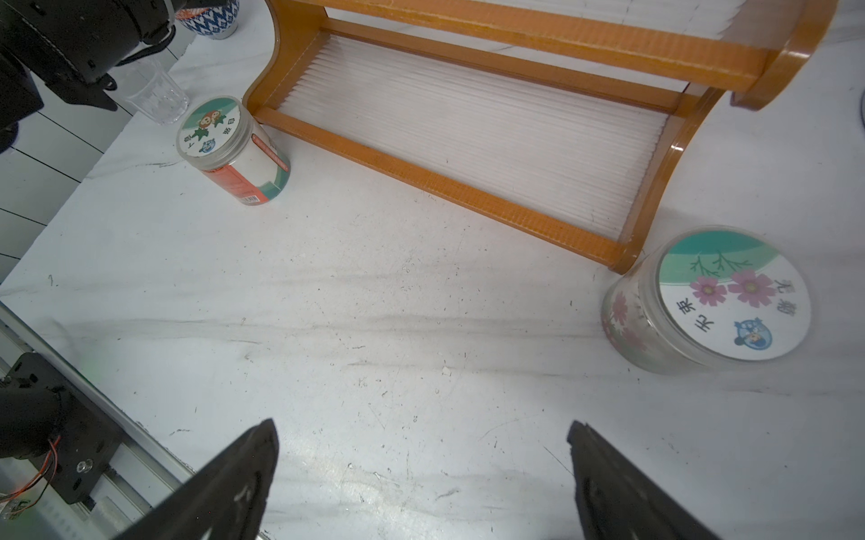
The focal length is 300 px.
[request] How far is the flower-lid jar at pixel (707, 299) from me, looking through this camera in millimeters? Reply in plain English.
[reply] The camera is separated from the flower-lid jar at pixel (707, 299) by 181 mm.
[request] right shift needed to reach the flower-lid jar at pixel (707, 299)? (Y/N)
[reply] Y
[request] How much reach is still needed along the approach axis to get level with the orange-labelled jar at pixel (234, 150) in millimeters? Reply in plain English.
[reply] The orange-labelled jar at pixel (234, 150) lies ahead of the gripper tips, along the gripper axis, by 278 mm.
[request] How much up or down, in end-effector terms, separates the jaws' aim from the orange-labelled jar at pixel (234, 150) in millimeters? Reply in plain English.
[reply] The up/down move of the end effector in its own frame that lines it up with the orange-labelled jar at pixel (234, 150) is 51 mm up.
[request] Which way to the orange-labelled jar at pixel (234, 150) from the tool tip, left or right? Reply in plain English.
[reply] To grasp the orange-labelled jar at pixel (234, 150), the jaws have to slide left.
